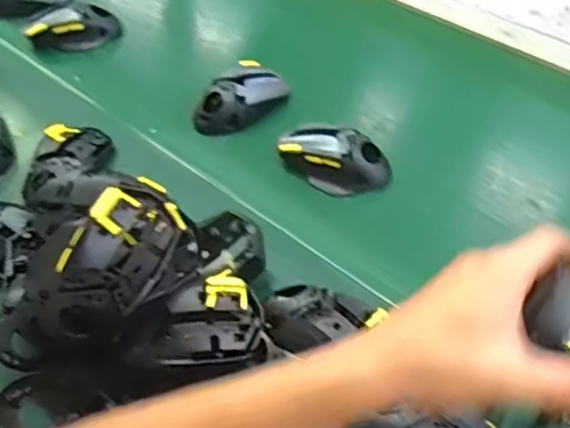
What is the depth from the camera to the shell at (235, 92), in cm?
71.1
